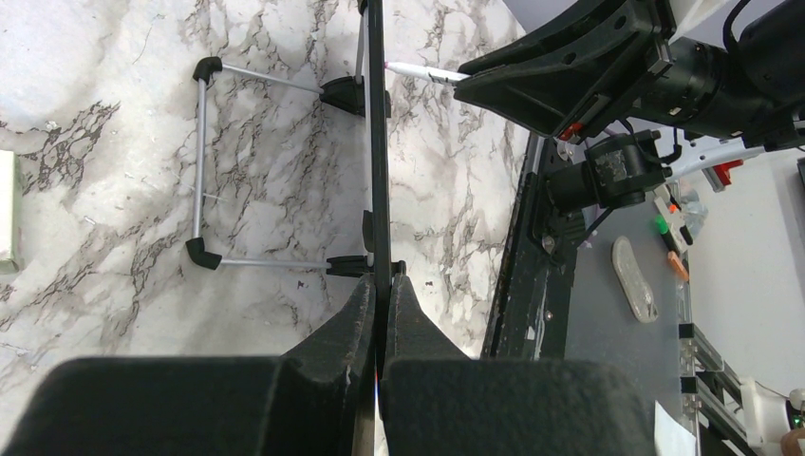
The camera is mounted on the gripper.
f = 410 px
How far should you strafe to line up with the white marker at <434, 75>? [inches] 1.1 inches to the right.
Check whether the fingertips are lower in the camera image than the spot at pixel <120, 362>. No.
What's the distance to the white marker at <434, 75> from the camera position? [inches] ~11.6 inches.
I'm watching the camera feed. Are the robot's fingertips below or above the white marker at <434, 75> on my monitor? Below.
